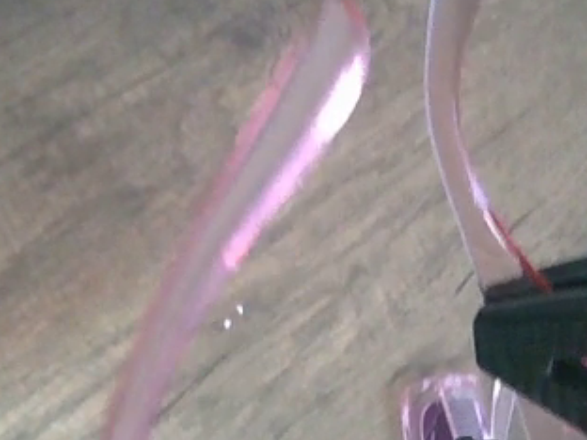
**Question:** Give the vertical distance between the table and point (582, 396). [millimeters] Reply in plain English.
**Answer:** Measured up from the table, point (582, 396) is at 167 mm.

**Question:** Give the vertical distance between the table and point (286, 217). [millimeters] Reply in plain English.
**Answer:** Point (286, 217) is 0 mm above the table.

